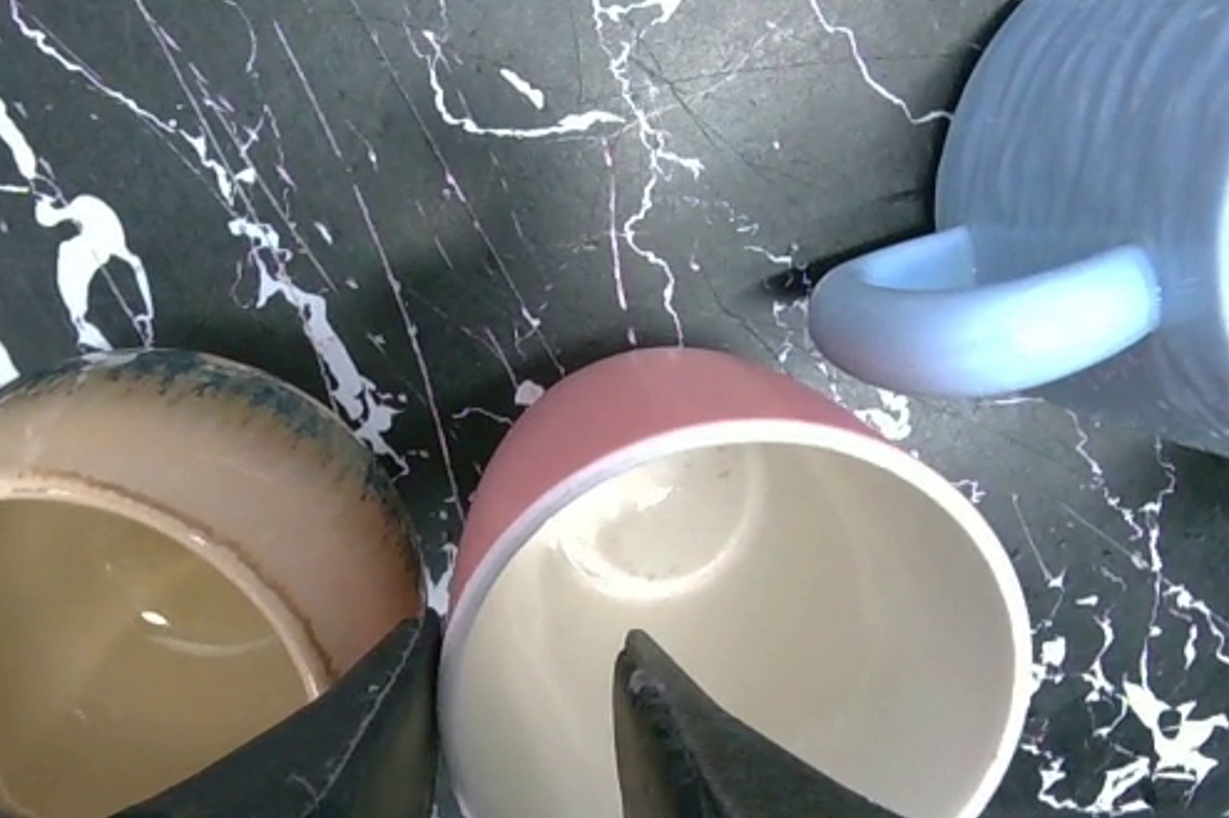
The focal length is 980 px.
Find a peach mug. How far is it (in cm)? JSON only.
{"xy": [120, 568], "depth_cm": 22.3}
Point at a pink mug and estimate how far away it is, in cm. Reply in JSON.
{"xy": [685, 496], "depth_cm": 22.5}
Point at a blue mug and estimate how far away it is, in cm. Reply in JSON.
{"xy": [1138, 259], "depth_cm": 14.3}
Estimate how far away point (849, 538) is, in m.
0.18
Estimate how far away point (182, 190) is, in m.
0.21
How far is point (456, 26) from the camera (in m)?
0.20
